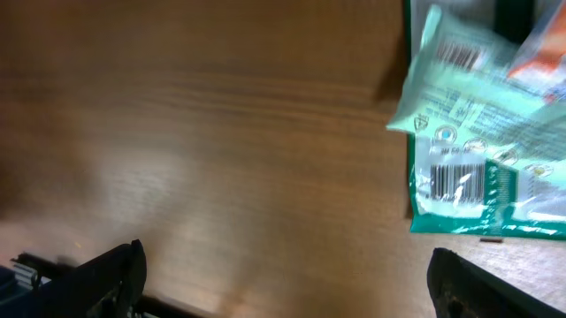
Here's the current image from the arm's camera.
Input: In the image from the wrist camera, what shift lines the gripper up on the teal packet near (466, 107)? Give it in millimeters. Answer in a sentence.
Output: Move 117 mm to the right and 26 mm up to align with the teal packet near (466, 107).
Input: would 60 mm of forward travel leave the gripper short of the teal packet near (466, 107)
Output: yep
